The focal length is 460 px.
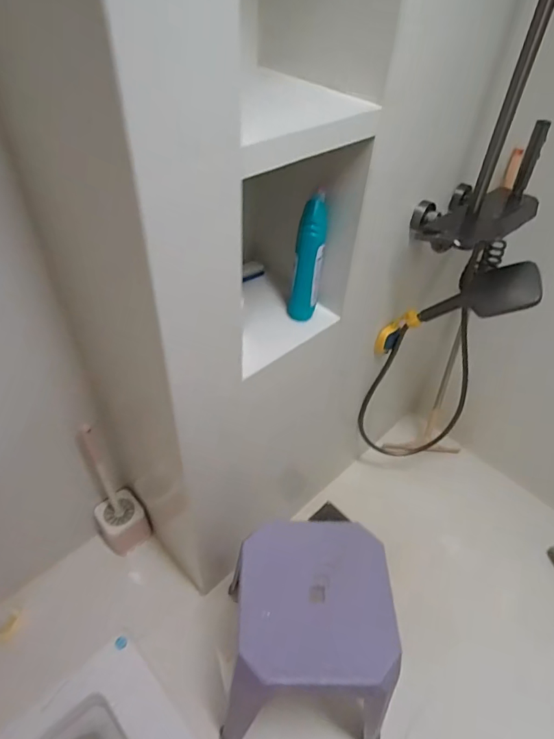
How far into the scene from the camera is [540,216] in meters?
1.26

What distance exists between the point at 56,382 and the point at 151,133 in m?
0.78

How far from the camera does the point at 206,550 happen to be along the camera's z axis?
4.149ft

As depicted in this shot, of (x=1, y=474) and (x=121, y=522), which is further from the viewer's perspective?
(x=121, y=522)

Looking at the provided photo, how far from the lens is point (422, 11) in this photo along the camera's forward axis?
2.599 ft

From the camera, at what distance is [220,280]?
0.61 m

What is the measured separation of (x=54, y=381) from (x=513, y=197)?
3.615ft

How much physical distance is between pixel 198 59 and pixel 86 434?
846mm

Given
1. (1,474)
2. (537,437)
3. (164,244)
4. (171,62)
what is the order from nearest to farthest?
(171,62)
(164,244)
(1,474)
(537,437)

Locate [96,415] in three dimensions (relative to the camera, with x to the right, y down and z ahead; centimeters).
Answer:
(-47.3, 12.1, 120.4)

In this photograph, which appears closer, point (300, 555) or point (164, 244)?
point (164, 244)

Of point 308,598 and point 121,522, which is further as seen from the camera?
point 121,522

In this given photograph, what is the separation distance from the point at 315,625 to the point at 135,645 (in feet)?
2.02

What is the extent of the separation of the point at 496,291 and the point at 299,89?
0.57 metres

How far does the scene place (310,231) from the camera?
31.84 inches

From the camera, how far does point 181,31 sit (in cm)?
41.9

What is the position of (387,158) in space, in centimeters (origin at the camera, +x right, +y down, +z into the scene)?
(22.7, -43.6, 95.1)

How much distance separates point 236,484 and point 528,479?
0.90 metres

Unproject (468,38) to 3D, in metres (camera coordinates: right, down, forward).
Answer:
(0.340, -0.587, 0.816)

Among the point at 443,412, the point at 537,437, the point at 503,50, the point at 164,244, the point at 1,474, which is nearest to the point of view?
the point at 164,244

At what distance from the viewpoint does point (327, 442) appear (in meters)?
1.47

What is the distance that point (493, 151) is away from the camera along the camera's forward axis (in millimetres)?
830

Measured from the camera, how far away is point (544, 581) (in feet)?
4.64
